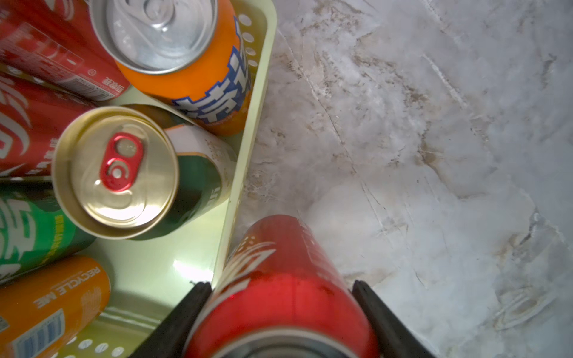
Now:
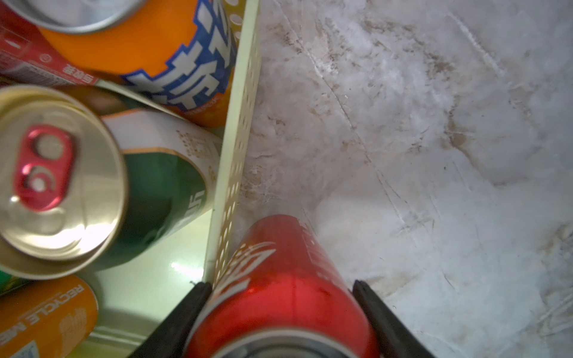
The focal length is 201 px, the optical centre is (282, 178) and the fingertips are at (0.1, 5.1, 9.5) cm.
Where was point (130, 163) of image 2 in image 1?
[180, 162]
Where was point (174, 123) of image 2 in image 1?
[203, 133]
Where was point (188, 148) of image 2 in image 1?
[212, 153]
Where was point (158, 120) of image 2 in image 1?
[195, 132]
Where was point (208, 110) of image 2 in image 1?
[224, 123]
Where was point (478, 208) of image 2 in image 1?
[444, 217]
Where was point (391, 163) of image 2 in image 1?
[373, 175]
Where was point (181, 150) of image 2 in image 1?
[209, 155]
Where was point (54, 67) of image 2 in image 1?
[96, 79]
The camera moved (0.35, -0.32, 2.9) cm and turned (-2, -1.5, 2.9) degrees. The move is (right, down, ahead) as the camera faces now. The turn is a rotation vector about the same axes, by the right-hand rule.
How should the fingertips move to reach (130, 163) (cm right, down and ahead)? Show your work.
Same point in image 1: (180, 162)
Lens distortion: small
Corrected for the turn = (180, 162) rotated by (2, 1.5, -2.9) degrees = (185, 160)
Disparity in x = 185 - 130 = 55 px
Pixels from centre = 185 - 282 = -97 px
Depth = (focal length × move right - pixels from centre × move ahead) / disparity = (201 × 0.35 - (-97) × 2.9) / 55 = (70.35 - (-281.3)) / 55 = 351.65 / 55 = 6.4 cm
Right of the camera = (x - centre x) × depth / focal length = (130 - 282) × 6.4 / 201 = -4.8 cm
Down from the camera = (y - centre y) × depth / focal length = (163 - 178) × 6.4 / 201 = -0.5 cm
Offset = (right, down, depth) - fingertips = (-4.8, -0.5, 6.4) - (0.1, 5.1, 9.5) = (-4.9, -5.6, -3.1) cm
Between the fingers? no
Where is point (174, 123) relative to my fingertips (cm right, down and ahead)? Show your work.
Same point in image 1: (203, 133)
Lens distortion: small
Corrected for the turn = (203, 133) rotated by (2, 1.5, -2.9) degrees = (206, 130)
Disparity in x = 206 - 174 = 32 px
Pixels from centre = 206 - 282 = -76 px
Depth = (focal length × move right - pixels from centre × move ahead) / disparity = (201 × 0.35 - (-76) × 2.9) / 32 = (70.35 - (-220.4)) / 32 = 290.75 / 32 = 9.1 cm
Right of the camera ≈ -4.9 cm
Down from the camera ≈ -2.3 cm
Offset = (right, down, depth) - fingertips = (-4.9, -2.3, 9.1) - (0.1, 5.1, 9.5) = (-5.0, -7.4, -0.4) cm
Between the fingers? no
